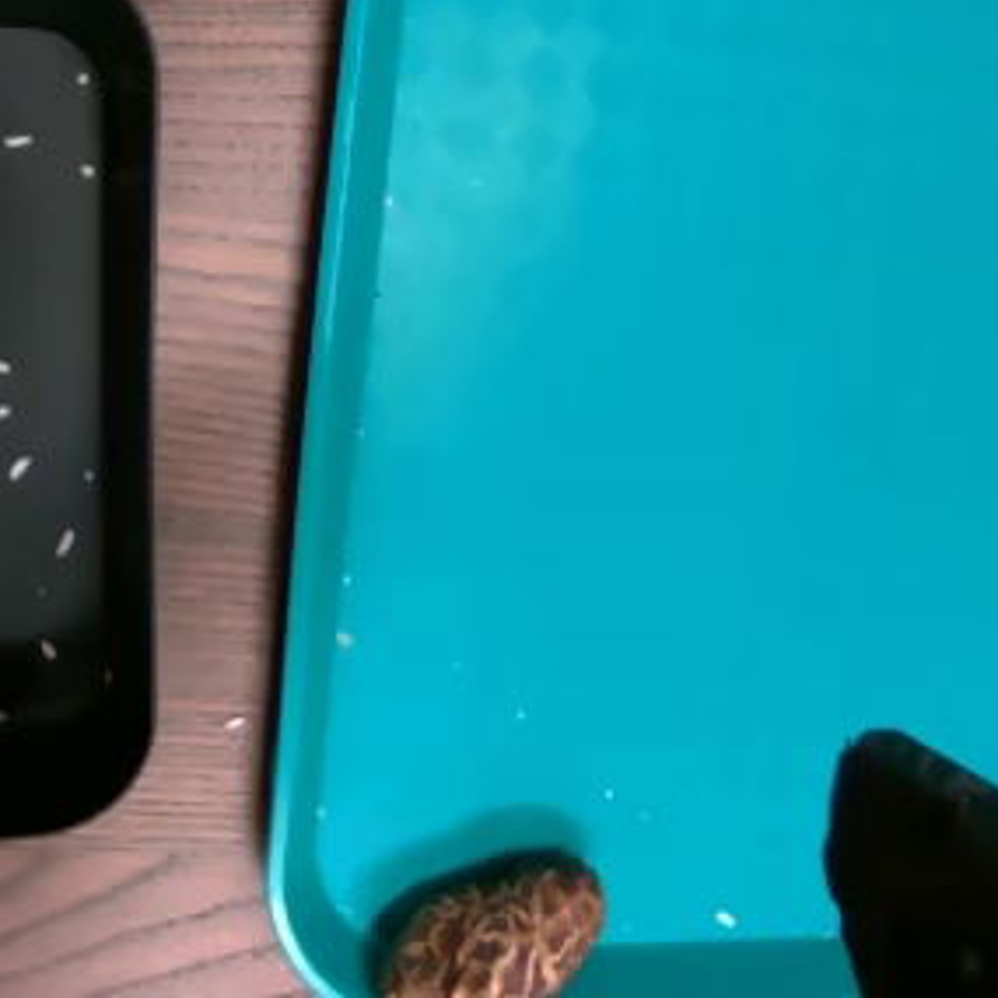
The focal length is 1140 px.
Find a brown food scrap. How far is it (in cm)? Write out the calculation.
Pixel: (495, 940)
Edge pixels: (407, 927), (600, 927)
Size in the image = 600 − 407 = 193 px
True size ≈ 5.0 cm
Depth = focal length × true size / size in the image = 1140 × 5.0 / 193 = 29.5 cm
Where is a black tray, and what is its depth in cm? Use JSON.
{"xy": [40, 719], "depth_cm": 27.5}
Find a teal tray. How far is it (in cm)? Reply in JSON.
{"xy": [828, 264], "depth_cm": 31.2}
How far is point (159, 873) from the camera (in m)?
0.290
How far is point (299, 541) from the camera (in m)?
0.278
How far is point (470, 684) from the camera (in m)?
0.301
